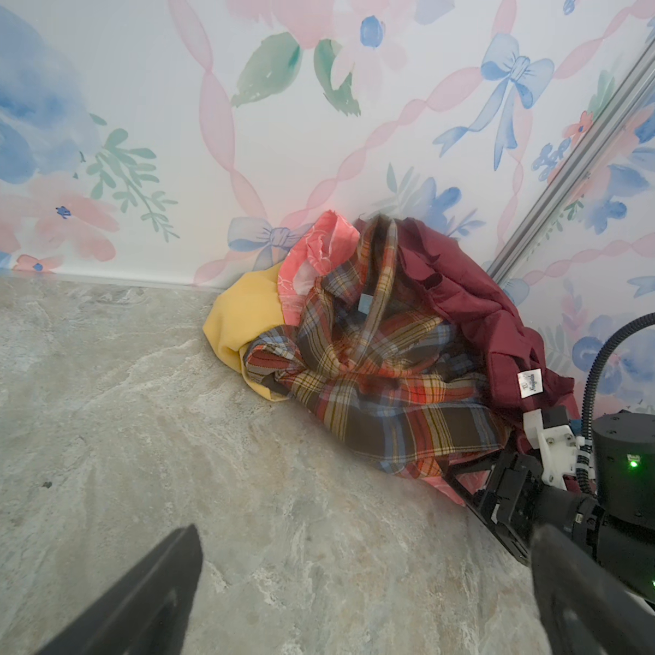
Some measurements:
(1) Should a rope on the maroon garment at pixel (466, 296) be pulled leftwards to centre it in the frame?
Solution: Yes
(2) Pushing the maroon garment at pixel (466, 296) from its left side in the image, would it travel toward the middle or the edge of the photo?
Solution: The edge
